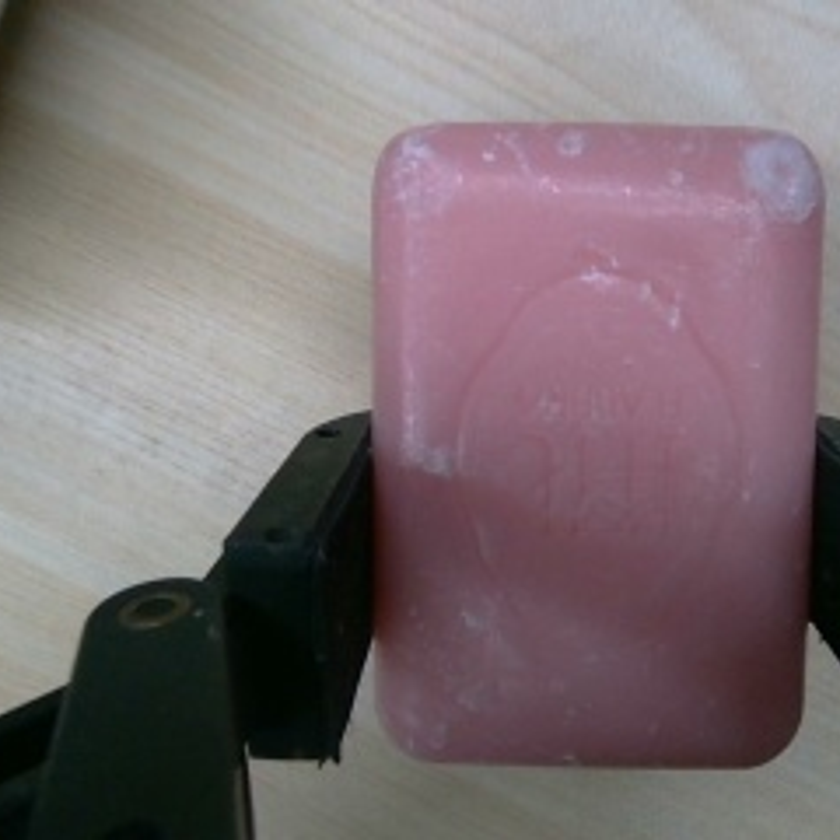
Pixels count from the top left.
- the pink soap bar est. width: 48 millimetres
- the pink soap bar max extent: 69 millimetres
